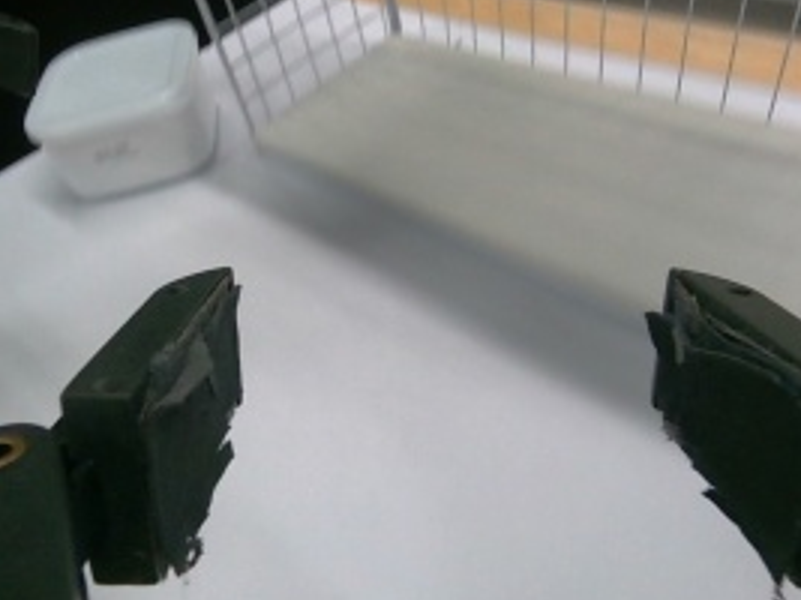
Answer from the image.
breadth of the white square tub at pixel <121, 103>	11.7 centimetres.
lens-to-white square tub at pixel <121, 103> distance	41.9 centimetres.
